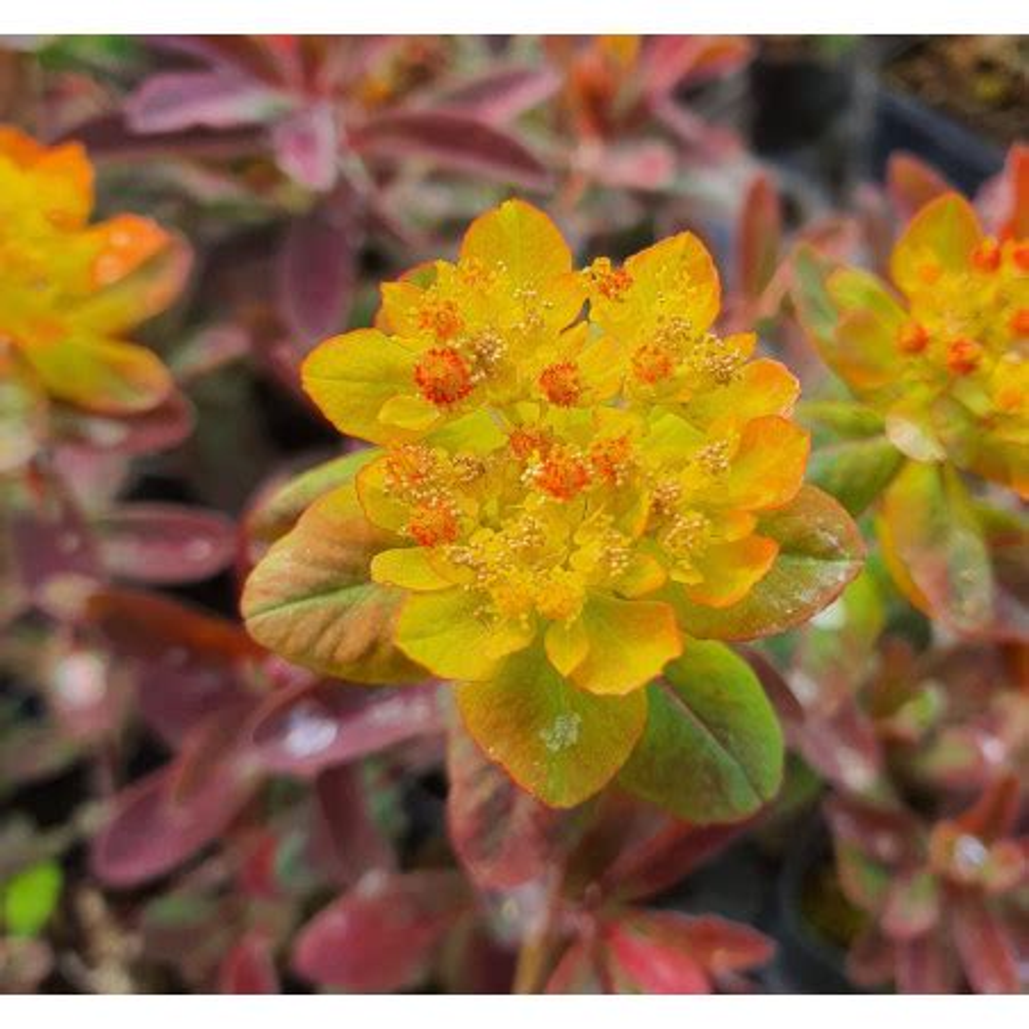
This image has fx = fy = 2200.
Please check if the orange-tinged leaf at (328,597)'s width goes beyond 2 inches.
No
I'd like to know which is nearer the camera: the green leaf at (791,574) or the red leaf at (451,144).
The green leaf
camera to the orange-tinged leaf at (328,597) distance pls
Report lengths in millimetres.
Approx. 278 millimetres
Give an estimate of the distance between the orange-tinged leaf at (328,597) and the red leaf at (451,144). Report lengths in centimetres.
Approx. 13.8 centimetres
